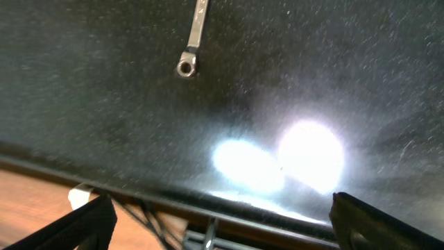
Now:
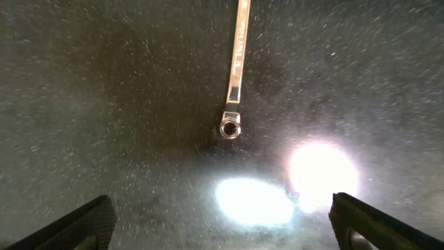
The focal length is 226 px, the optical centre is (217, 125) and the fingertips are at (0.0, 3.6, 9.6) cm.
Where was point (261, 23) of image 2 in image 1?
out of view
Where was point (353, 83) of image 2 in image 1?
[302, 42]
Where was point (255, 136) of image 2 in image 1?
[210, 79]
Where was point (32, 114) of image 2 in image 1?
[23, 37]
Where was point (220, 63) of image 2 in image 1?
[187, 9]
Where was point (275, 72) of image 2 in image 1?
[234, 23]
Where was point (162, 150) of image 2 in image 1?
[131, 81]
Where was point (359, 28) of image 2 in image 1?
out of view
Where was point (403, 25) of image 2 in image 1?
out of view
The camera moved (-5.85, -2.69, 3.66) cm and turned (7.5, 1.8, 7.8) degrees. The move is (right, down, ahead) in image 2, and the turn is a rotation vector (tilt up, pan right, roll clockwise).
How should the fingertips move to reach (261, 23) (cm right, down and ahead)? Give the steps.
In image 1: out of view, so can't triangulate
Estimated depth ≈ 21.9 cm
Right of the camera = (x − centre x) × depth ÷ focal length = (261 − 217) × 21.9 ÷ 226 = 4.3 cm
Down from the camera = (y − centre y) × depth ÷ focal length = (23 − 125) × 21.9 ÷ 226 = -9.9 cm
Offset = (right, down, depth) − fingertips = (4.3, -9.9, 21.9) − (0.0, 3.6, 9.6) = (4.3, -13.5, 12.3) cm
Between the fingers? no
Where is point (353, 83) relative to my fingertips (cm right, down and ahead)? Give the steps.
In image 1: (302, 42)
Lens distortion: small
Without the rotation = (302, 42) rotated by (-7.5, -1.8, -7.8) degrees = (281, 65)
Shift in x = 281 − 353 = -72 px
Pixels from centre = 281 − 217 = 64 px
Depth = (focal length × move right − pixels from centre × move ahead) ÷ shift = (226 × (-5.85) − 64 × 3.66) ÷ (-72) = (-1322.1 − 234.24) ÷ (-72) = -1556.34 ÷ (-72) = 21.6 cm
Right of the camera ≈ 13.2 cm
Down from the camera ≈ -4.0 cm
Offset = (right, down, depth) − fingertips = (13.2, -4.0, 21.6) − (0.0, 3.6, 9.6) = (13.2, -7.6, 12.0) cm
Between the fingers? no
